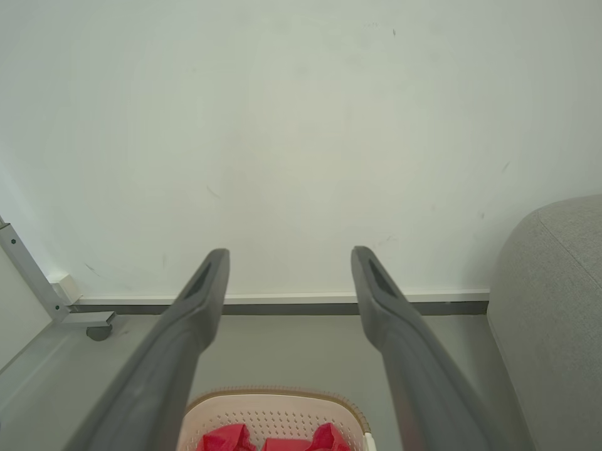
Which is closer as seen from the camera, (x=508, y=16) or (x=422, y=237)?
(x=508, y=16)

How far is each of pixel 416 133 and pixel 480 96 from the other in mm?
113

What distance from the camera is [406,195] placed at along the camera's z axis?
0.601 metres

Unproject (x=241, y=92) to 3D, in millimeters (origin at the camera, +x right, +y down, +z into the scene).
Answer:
(-109, -245, 559)

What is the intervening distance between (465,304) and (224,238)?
1.860 ft

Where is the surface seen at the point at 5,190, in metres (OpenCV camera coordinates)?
(-0.734, -0.088, 0.733)

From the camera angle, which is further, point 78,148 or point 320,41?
point 78,148

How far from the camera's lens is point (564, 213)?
1.355ft

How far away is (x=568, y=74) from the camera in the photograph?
46.0 centimetres

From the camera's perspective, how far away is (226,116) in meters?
0.585

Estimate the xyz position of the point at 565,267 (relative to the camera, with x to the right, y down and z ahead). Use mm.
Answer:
(310, 49, 352)

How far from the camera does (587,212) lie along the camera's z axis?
1.287ft

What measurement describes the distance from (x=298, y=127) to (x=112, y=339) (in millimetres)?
758

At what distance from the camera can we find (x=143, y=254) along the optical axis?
2.570 ft

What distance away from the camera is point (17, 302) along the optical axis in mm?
718

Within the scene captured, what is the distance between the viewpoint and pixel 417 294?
71.1 centimetres

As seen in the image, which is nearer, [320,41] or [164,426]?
[164,426]

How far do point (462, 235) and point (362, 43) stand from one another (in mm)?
409

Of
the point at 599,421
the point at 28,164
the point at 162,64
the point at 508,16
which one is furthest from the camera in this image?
the point at 28,164

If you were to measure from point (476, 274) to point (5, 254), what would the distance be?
3.562ft

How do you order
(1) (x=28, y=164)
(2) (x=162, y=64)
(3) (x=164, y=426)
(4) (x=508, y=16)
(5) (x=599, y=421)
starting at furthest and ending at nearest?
(1) (x=28, y=164) → (2) (x=162, y=64) → (4) (x=508, y=16) → (5) (x=599, y=421) → (3) (x=164, y=426)

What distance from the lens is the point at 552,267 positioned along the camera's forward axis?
36.9 cm

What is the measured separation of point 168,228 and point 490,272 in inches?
28.84
